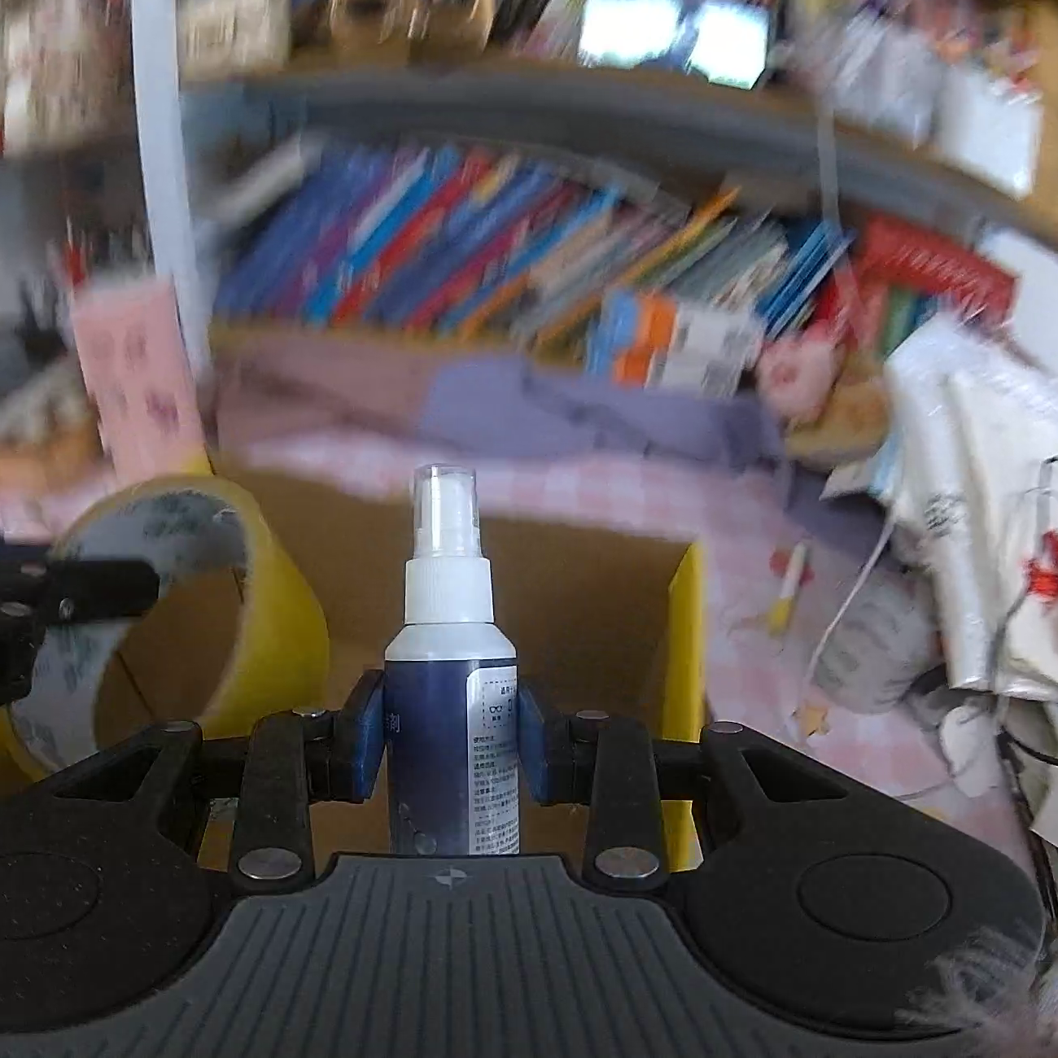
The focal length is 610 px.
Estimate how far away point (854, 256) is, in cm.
43.3
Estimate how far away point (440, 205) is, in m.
0.504
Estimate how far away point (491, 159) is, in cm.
47.0
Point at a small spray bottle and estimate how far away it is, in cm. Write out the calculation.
Location: (451, 666)
Endpoints: (386, 661), (515, 659)
Size in the image = √((515 - 386)² + (661 - 659)²) = 129 px
True size ≈ 2.7 cm
Distance = focal length · true size / size in the image = 610 · 2.7 / 129 = 12.8 cm
